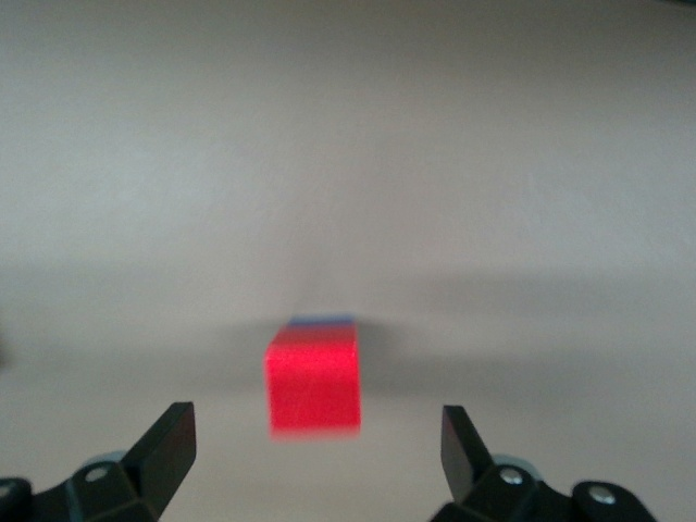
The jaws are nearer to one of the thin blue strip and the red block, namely the red block.
